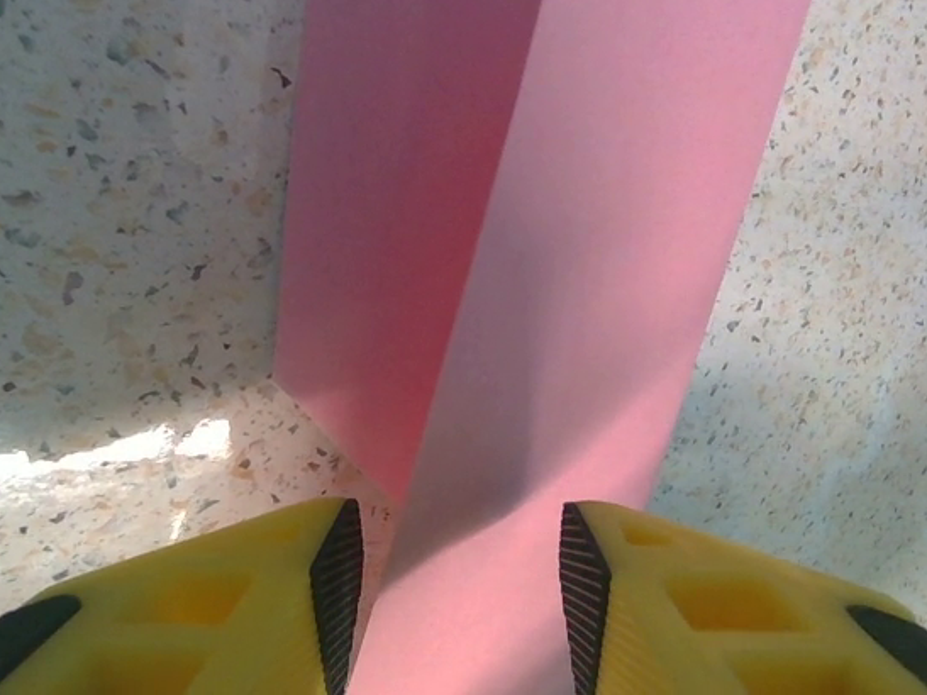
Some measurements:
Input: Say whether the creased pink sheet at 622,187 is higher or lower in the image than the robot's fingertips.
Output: higher
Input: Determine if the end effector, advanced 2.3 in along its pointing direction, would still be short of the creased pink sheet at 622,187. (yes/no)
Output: no
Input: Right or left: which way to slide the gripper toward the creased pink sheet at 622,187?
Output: right
